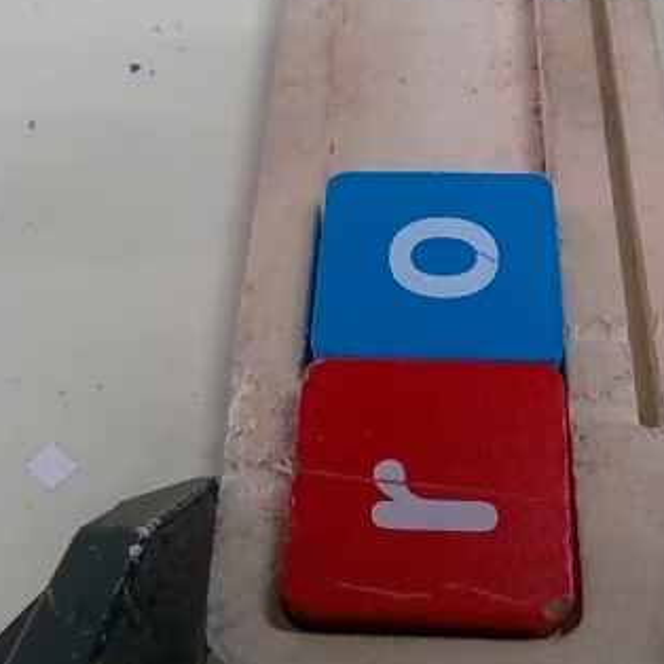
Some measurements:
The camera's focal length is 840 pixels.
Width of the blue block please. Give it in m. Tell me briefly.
Measured across, the blue block comes to 0.03 m.
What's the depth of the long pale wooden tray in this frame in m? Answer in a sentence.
Along the camera's viewing axis, the long pale wooden tray is 0.14 m out.
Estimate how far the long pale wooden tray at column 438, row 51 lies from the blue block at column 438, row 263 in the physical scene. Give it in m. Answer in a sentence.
The blue block at column 438, row 263 and the long pale wooden tray at column 438, row 51 are 0.05 m apart.
